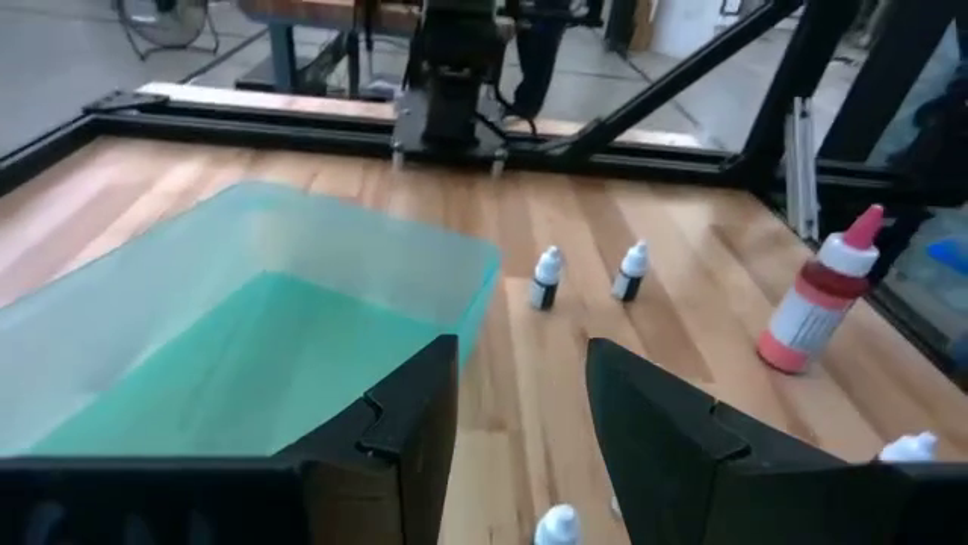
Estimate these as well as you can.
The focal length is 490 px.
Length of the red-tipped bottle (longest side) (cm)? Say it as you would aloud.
Twelve centimetres

